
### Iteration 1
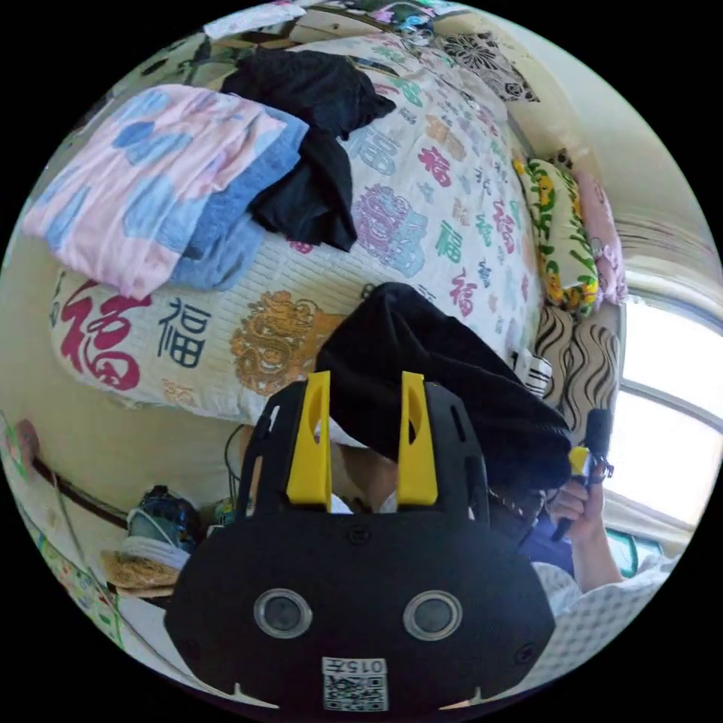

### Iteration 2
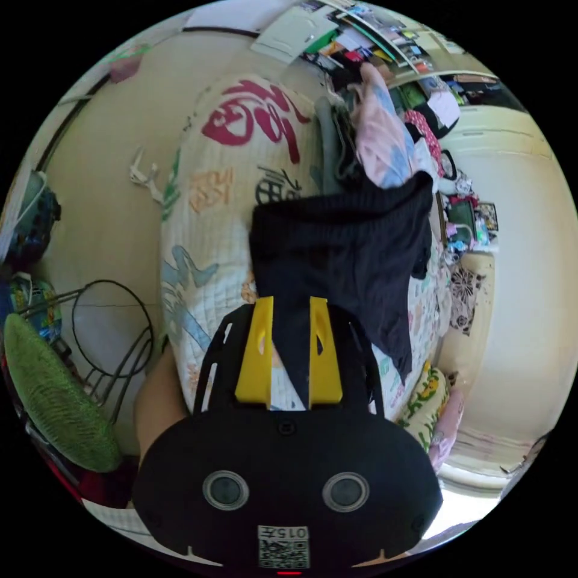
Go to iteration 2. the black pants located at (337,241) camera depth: 21.4 centimeters.
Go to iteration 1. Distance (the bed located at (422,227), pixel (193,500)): 129.2 centimeters.
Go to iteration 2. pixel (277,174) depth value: 21.3 centimeters.
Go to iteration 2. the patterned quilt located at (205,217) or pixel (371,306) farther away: Pixel (371,306).
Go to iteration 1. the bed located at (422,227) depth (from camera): 38.7 centimeters.
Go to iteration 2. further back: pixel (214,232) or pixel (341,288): Pixel (341,288).
